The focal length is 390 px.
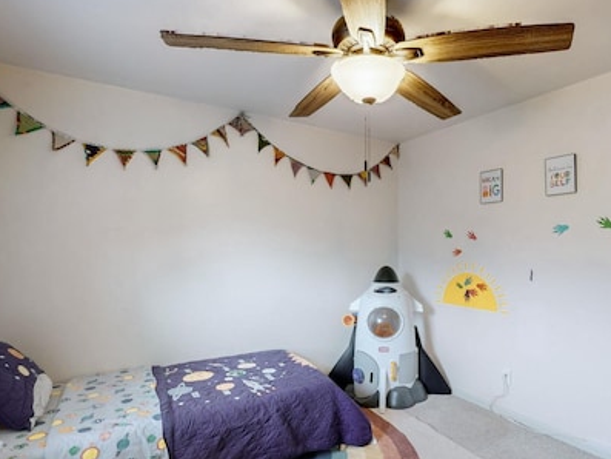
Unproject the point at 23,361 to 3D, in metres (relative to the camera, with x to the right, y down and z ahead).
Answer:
(-1.51, 0.74, 2.48)

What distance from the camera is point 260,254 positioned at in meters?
3.44

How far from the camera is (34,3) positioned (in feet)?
6.81

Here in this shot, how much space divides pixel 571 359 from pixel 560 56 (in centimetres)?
192

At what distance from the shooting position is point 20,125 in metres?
2.85

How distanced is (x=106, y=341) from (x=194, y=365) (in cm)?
59

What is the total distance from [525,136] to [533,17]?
120 centimetres

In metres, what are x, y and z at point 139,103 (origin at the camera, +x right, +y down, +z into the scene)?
(-1.13, -0.88, 3.11)

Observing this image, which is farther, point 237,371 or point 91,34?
point 237,371

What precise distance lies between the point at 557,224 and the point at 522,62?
1.11 meters

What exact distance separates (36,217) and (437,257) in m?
3.00

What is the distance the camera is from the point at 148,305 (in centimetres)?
308

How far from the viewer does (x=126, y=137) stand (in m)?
3.08

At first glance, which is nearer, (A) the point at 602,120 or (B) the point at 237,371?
(A) the point at 602,120

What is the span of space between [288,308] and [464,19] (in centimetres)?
258

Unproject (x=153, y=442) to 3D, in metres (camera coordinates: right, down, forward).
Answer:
(-0.72, 1.06, 2.08)

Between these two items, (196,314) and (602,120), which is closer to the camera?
(602,120)

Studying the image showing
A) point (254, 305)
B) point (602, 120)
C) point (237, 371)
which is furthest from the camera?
point (254, 305)

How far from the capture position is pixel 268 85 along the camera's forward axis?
2.76 m

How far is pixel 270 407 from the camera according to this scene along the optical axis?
233 centimetres

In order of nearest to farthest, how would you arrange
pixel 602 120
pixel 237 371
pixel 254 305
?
pixel 602 120
pixel 237 371
pixel 254 305

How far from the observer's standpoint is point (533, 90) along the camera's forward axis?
8.16 feet

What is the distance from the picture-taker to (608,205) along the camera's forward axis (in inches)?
85.1
